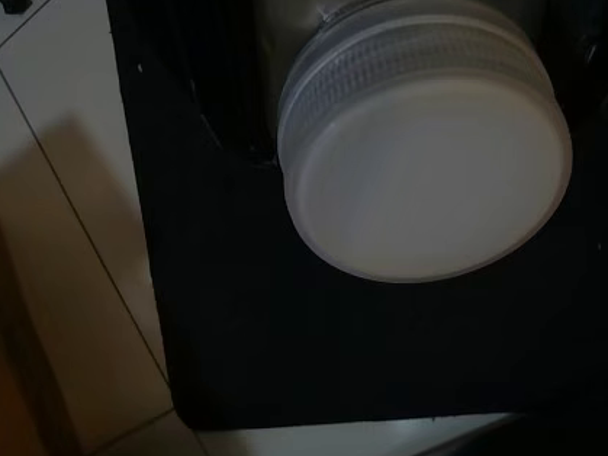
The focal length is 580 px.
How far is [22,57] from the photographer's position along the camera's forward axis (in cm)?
80.2

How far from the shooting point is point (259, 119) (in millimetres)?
77

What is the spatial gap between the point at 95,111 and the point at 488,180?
77.3cm

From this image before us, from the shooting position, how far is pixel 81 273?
2.606ft

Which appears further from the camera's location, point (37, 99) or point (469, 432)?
point (37, 99)

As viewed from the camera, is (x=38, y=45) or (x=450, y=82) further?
(x=38, y=45)

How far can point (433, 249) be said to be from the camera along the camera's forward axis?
0.072 m

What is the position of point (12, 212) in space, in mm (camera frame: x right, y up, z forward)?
(-409, 21, 828)

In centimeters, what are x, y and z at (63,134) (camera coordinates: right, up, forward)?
(-32.2, 12.5, 78.7)

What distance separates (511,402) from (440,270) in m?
0.586

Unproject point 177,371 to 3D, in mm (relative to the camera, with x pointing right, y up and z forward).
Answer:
(-163, -186, 755)

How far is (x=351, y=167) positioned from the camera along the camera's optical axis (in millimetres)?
64

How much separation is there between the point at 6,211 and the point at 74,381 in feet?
0.847

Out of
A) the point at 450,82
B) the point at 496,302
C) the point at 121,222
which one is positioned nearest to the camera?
the point at 450,82

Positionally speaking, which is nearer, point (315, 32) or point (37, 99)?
point (315, 32)

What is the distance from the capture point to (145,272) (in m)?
0.756

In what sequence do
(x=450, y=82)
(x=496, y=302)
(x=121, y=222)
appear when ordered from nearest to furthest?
(x=450, y=82), (x=496, y=302), (x=121, y=222)

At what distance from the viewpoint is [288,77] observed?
0.072 metres

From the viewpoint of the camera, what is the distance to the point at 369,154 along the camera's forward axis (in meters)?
0.063

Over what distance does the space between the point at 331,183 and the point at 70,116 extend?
31.24 inches

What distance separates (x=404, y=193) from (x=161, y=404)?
2.527ft

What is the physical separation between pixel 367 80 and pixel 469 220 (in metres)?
0.022

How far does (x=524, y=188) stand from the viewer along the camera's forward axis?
0.066 m
